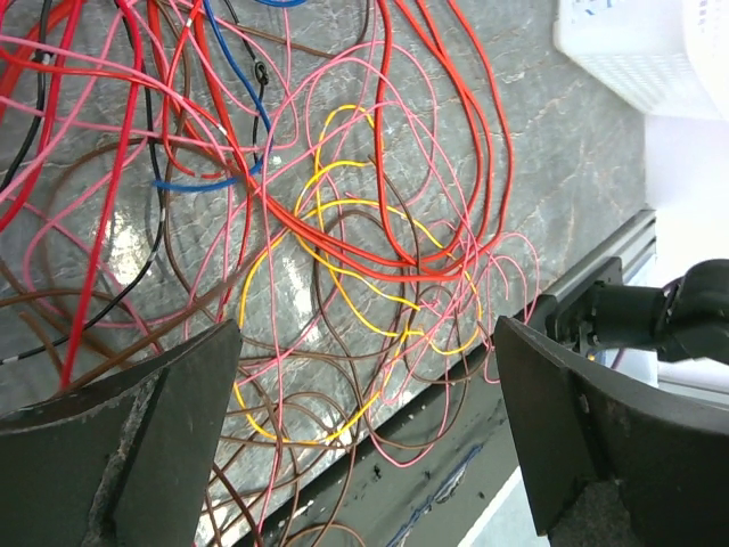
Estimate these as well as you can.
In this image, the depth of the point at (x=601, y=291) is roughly 43.9 cm.
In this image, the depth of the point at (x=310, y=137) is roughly 19.9 cm.
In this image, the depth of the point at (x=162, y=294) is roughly 15.8 cm.
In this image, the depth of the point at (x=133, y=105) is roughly 13.1 cm.
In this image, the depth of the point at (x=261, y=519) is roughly 19.3 cm.
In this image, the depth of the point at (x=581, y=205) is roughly 44.7 cm.
